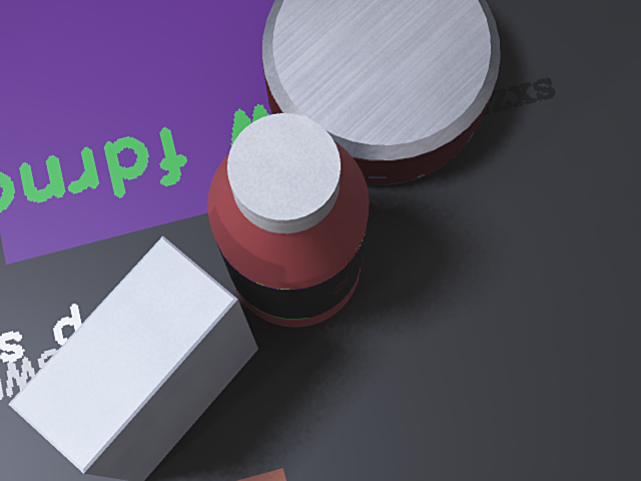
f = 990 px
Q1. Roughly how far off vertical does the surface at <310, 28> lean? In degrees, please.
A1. 90

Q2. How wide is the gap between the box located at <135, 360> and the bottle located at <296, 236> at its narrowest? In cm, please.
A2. 0.9

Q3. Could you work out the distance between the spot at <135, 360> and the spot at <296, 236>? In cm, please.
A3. 5.5

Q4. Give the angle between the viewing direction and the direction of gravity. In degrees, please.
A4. 15

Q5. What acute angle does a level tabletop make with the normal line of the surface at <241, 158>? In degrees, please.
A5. 90

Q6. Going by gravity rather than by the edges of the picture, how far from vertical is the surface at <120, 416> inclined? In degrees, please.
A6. 89

